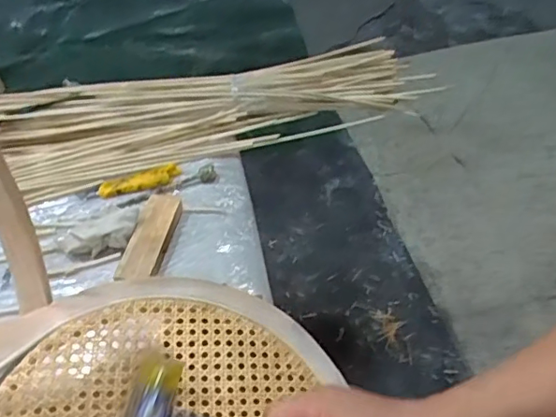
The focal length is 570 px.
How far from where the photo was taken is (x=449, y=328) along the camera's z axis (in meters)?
1.589

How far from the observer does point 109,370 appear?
610mm

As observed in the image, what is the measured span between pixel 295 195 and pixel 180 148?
1.036 metres

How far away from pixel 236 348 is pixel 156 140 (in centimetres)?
50.0

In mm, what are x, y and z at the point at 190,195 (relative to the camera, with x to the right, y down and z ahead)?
(-143, -21, 924)

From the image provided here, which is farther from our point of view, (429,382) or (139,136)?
(429,382)

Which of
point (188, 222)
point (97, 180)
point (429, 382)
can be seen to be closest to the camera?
point (188, 222)

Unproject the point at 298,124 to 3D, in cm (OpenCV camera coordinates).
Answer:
(3.8, -15.6, 105.5)

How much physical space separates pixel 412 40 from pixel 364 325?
157.3 centimetres

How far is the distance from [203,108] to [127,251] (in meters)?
0.336

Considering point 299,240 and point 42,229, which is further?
point 299,240

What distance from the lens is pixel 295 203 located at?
2003 millimetres

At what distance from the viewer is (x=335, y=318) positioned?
1643 millimetres

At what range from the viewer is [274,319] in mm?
681

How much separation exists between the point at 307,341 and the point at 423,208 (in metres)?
1.320

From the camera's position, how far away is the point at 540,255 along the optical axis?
1.763m

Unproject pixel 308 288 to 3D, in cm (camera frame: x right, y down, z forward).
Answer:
(9.5, 24.9, 175.9)

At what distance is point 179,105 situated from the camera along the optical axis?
40.75 inches

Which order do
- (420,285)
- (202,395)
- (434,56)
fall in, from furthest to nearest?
(434,56) → (420,285) → (202,395)

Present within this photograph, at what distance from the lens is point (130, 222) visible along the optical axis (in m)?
0.835

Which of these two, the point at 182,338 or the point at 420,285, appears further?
the point at 420,285

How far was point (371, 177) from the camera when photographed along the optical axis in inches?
82.95

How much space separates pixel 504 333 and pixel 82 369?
128.9 centimetres
